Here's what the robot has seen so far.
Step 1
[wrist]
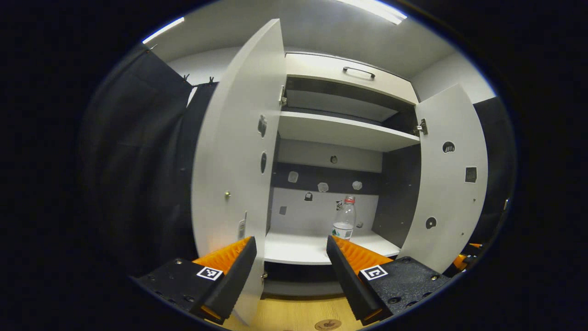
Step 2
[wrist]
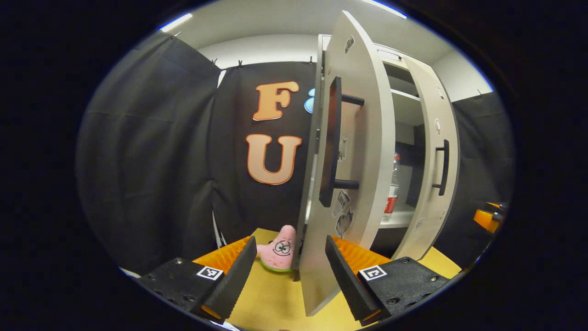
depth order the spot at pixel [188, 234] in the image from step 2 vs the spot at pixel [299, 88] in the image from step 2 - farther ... spot at pixel [299, 88] in the image from step 2
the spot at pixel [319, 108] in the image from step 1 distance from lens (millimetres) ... 603
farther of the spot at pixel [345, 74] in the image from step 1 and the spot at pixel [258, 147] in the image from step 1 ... spot at pixel [345, 74] in the image from step 1
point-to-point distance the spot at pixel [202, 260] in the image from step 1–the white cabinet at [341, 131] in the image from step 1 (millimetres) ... 475
